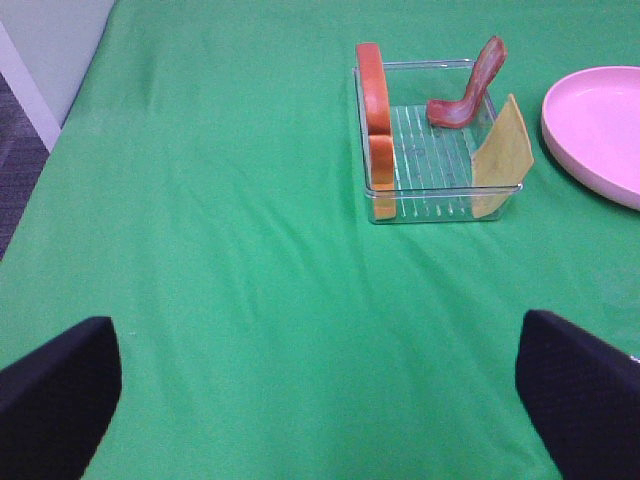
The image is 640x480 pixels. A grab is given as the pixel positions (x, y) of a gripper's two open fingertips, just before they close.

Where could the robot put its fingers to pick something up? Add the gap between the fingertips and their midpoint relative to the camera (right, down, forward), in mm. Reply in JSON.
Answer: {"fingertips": [[345, 142], [413, 118]], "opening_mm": 65, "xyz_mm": [51, -72, 402]}

